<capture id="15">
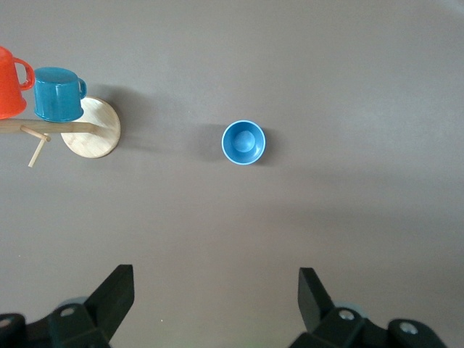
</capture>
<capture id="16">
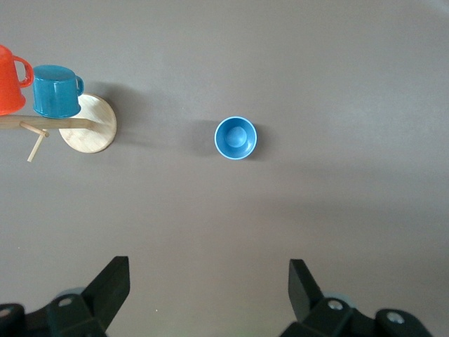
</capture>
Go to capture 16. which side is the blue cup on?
left
